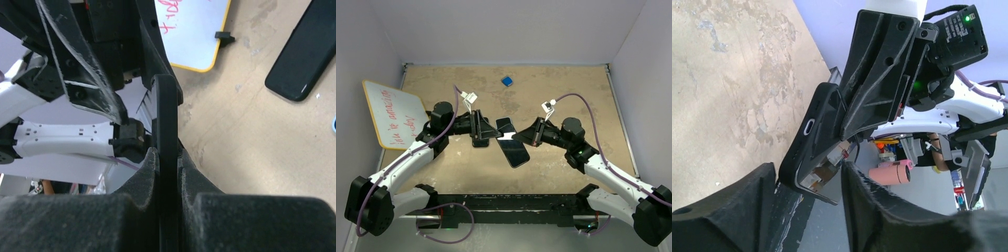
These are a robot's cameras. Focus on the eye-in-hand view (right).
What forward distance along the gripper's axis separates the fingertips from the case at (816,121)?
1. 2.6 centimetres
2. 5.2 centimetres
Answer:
1
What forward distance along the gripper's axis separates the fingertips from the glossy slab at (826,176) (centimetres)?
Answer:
1.5 centimetres.
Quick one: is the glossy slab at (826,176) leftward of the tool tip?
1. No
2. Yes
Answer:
1
